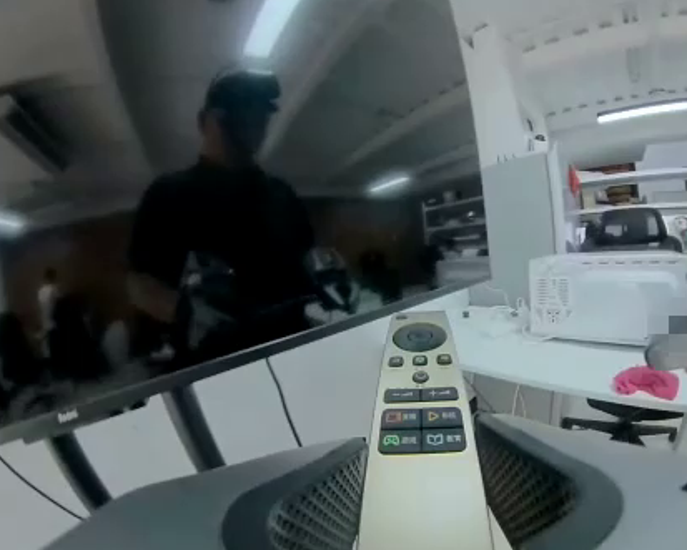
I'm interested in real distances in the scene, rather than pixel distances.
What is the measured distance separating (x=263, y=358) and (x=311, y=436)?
0.739 metres

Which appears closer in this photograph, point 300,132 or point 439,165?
point 300,132

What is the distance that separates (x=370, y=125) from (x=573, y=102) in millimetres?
4363

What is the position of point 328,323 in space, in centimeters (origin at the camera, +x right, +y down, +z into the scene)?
(-1.7, 5.1, 27.1)

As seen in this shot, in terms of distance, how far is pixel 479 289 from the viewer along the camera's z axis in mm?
1224

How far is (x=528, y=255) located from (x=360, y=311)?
43.06 inches

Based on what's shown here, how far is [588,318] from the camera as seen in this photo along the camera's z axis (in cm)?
45.8

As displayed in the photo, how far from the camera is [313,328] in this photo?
0.863 ft

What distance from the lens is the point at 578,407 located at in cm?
80.3

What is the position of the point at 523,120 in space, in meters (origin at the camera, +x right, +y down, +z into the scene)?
(1.351, -1.325, 1.534)

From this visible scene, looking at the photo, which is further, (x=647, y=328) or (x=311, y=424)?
(x=311, y=424)

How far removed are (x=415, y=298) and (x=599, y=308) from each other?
22.32 inches

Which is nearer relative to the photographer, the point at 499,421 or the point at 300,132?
the point at 499,421

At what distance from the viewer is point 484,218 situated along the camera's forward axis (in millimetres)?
429

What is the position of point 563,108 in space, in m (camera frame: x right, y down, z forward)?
(3.049, -2.686, 2.486)

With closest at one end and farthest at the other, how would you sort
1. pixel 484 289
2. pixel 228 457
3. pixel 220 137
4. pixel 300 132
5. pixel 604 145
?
pixel 220 137 < pixel 300 132 < pixel 228 457 < pixel 484 289 < pixel 604 145

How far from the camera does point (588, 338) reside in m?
0.460

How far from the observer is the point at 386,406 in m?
0.115

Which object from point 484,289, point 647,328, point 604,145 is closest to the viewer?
point 647,328

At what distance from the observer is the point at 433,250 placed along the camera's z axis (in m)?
0.354

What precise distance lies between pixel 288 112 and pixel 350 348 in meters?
0.778

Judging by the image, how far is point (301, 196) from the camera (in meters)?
0.264

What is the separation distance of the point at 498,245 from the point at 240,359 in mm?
1261
